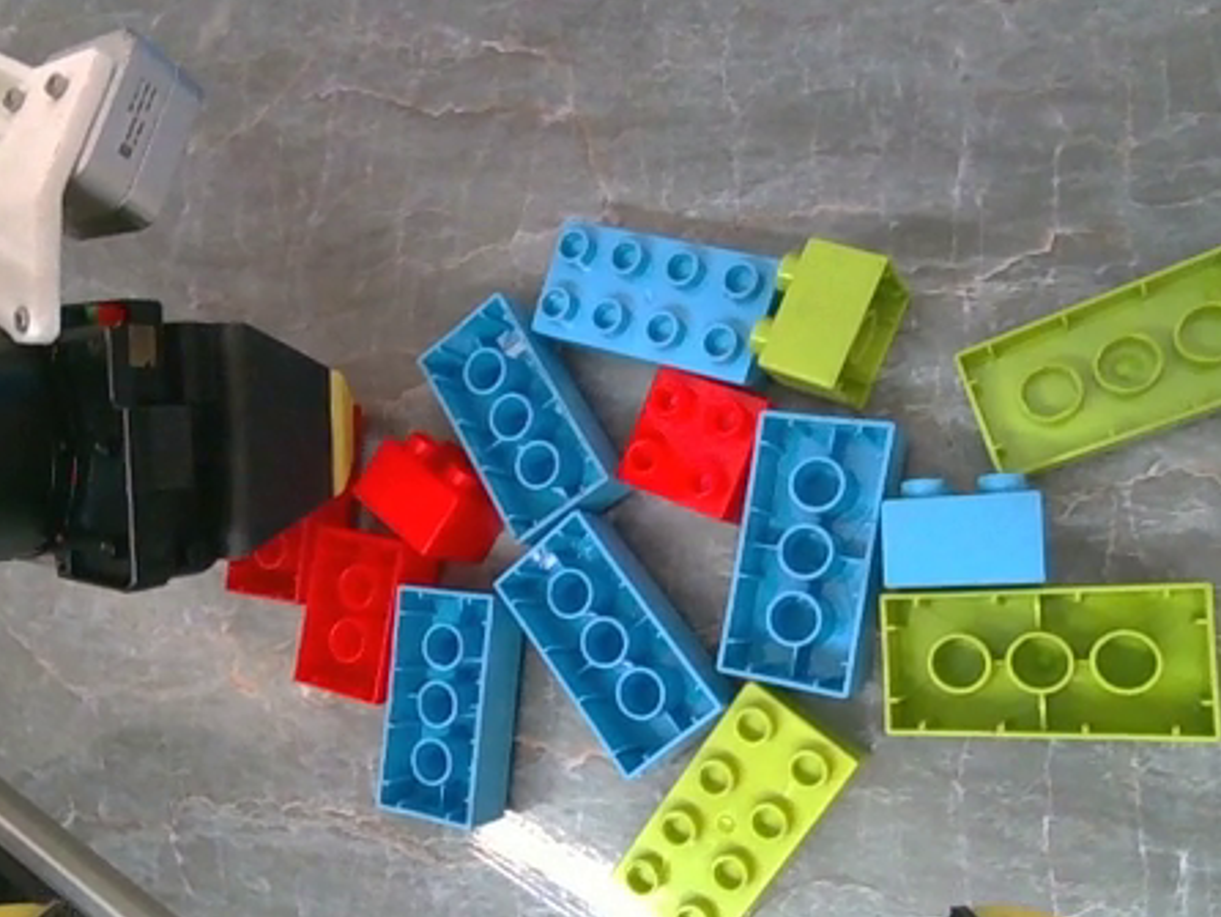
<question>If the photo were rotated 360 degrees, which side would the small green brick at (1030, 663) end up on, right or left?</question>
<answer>right</answer>
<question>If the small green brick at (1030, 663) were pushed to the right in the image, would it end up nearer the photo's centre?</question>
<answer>no</answer>
